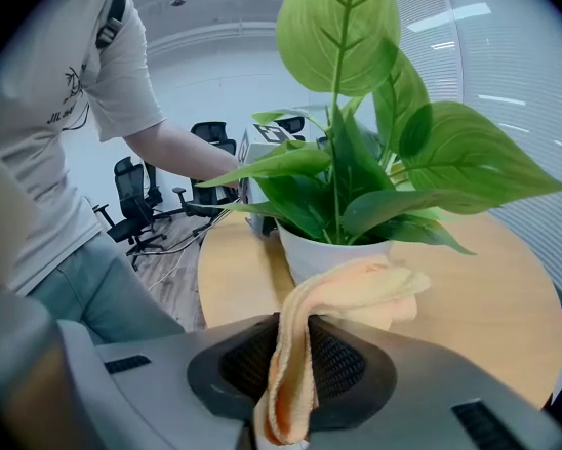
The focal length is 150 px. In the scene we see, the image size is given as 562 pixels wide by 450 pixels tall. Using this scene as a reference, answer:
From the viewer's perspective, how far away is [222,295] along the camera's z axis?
7.03 inches

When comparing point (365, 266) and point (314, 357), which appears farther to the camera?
point (365, 266)

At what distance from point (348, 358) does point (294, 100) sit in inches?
113.52

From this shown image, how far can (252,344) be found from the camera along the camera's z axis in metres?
0.07

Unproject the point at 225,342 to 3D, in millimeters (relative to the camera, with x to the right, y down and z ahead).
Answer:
(-27, 54, 59)

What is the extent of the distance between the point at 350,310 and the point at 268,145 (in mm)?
204

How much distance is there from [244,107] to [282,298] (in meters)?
2.81

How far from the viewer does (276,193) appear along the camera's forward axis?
0.12 meters

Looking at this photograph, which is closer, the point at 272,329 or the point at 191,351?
the point at 191,351

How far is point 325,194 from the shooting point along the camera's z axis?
11.7cm

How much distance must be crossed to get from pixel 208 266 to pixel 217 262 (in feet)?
0.05

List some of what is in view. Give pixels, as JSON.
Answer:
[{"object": "folded peach cloth", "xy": [348, 287]}, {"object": "white flower pot", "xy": [327, 256]}]

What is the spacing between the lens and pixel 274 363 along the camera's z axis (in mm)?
86

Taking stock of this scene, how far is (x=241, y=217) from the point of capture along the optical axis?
36.0cm

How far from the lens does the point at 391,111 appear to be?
80mm

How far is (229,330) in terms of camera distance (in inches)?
2.84

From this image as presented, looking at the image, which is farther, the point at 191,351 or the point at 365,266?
the point at 365,266

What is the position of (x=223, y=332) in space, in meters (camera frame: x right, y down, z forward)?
(-0.032, 0.056, 0.069)
